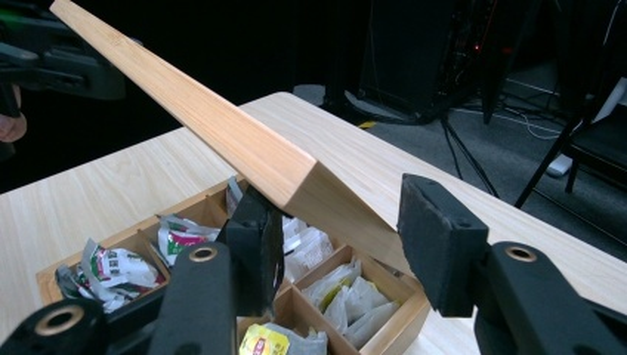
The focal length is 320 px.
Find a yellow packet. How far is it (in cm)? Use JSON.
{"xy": [271, 339], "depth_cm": 22.9}
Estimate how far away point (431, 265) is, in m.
0.080
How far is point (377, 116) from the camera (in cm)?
181.4
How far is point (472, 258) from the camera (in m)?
0.072
